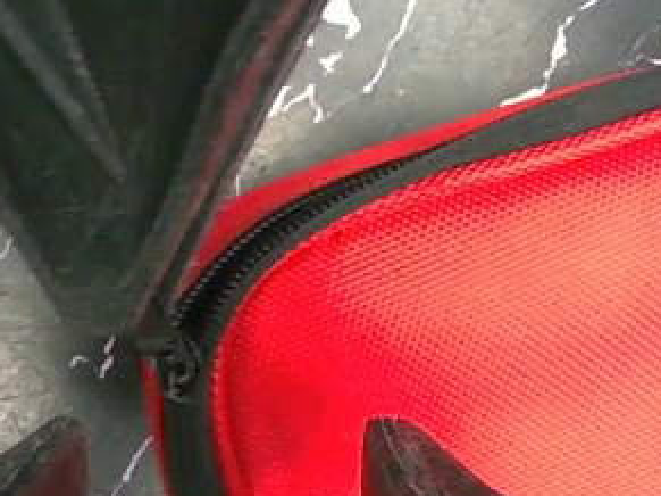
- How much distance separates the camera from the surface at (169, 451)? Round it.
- 17 cm
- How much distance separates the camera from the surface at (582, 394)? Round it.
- 18 cm
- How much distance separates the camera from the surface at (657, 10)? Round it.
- 28 cm
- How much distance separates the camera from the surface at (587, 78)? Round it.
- 28 cm
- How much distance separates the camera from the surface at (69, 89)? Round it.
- 12 cm
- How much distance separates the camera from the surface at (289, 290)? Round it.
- 16 cm
